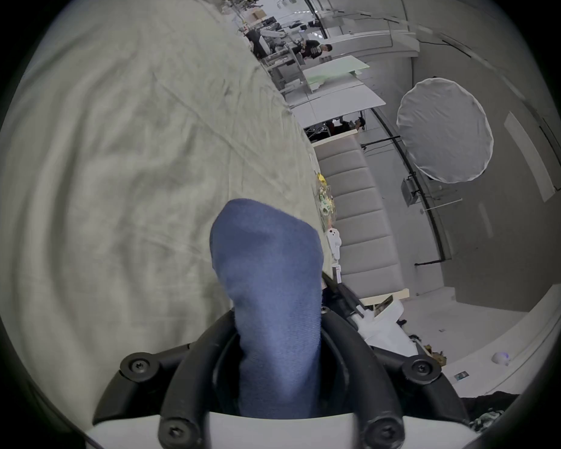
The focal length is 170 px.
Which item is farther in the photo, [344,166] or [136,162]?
[344,166]

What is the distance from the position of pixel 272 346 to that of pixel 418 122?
1612mm

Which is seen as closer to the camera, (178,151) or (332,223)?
(178,151)

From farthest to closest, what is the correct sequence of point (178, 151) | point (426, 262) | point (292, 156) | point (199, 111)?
point (426, 262) > point (292, 156) > point (199, 111) > point (178, 151)

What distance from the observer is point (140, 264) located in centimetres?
10.3

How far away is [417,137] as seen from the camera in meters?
0.977

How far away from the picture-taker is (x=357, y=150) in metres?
1.071

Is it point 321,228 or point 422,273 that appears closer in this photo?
point 321,228

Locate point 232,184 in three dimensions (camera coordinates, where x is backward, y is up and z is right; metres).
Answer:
(-0.241, 0.059, -0.070)

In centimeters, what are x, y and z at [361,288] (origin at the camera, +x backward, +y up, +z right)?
(-83.7, -35.3, 44.6)

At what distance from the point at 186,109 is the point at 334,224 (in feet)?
3.194

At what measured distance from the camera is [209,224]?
184mm

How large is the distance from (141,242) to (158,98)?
162mm

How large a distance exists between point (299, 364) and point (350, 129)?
4.634 metres

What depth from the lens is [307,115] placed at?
106.29 inches

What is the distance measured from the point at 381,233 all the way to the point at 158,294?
1.016 metres

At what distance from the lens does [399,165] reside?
5.914 meters

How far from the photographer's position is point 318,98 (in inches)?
110.21

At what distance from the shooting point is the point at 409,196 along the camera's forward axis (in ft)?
16.906

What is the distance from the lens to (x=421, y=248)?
16.381ft

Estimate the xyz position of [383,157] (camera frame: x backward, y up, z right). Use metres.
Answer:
(-6.416, 2.972, 4.559)

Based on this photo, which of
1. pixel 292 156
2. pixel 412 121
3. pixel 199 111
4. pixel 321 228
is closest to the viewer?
pixel 199 111

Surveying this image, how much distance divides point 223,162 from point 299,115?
10.731ft
